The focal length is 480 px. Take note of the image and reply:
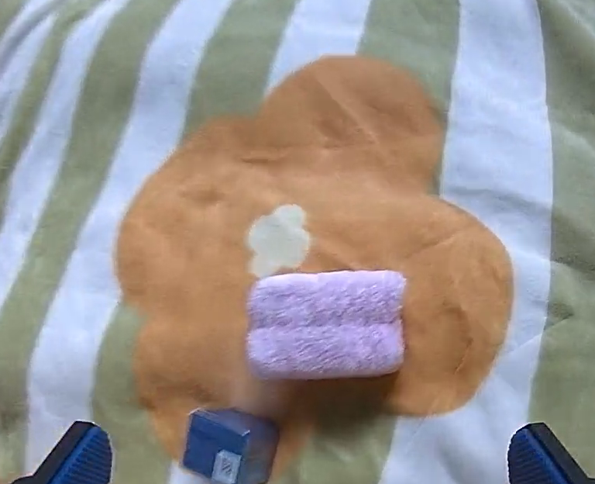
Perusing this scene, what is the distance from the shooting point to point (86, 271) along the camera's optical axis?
0.34 m

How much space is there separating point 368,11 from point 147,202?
22.7 cm

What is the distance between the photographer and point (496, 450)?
0.19m

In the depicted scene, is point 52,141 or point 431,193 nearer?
point 431,193

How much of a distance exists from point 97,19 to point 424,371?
1.575 ft

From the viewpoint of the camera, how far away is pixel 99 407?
0.29 m

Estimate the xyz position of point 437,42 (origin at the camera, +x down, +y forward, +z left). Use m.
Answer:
(-0.146, 0.315, -0.099)

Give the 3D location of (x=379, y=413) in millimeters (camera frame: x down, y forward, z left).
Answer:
(87, 232, -42)

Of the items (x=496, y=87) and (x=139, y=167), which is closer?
(x=496, y=87)

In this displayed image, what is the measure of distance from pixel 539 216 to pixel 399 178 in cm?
8.8

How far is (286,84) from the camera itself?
13.41 inches

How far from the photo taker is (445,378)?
0.725 feet

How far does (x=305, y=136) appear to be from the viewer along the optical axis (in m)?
0.32

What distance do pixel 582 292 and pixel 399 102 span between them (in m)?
0.17

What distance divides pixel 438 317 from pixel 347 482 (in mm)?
98

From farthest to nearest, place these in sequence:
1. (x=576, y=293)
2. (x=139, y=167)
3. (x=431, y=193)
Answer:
1. (x=139, y=167)
2. (x=431, y=193)
3. (x=576, y=293)

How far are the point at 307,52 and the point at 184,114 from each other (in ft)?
0.37

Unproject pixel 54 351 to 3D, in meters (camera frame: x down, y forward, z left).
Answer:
(0.077, 0.317, 0.182)

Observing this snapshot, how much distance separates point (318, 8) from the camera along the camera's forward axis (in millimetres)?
363

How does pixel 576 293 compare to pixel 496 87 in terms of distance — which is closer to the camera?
pixel 576 293

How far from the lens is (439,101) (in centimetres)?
29.5

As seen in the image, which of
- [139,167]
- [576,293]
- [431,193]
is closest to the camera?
[576,293]

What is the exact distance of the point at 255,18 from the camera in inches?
15.07
